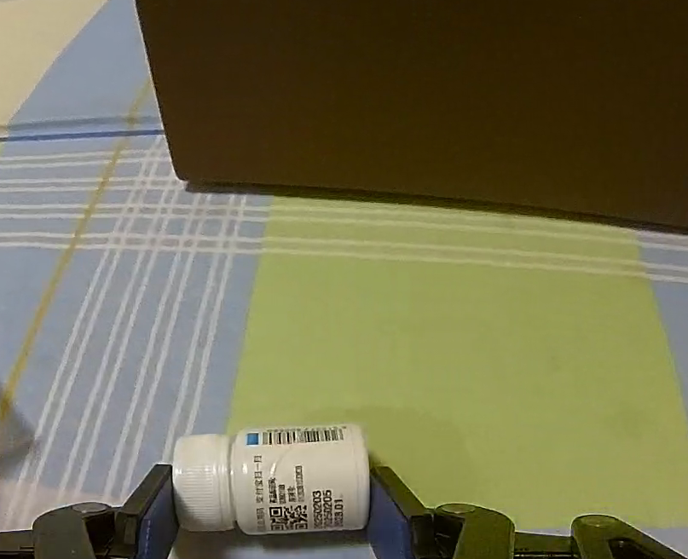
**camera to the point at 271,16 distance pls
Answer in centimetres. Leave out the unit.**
19.1

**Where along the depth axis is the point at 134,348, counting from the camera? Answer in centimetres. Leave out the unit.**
20.1

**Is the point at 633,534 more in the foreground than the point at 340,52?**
Yes.

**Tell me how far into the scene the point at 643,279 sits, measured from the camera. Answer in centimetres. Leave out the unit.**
22.3

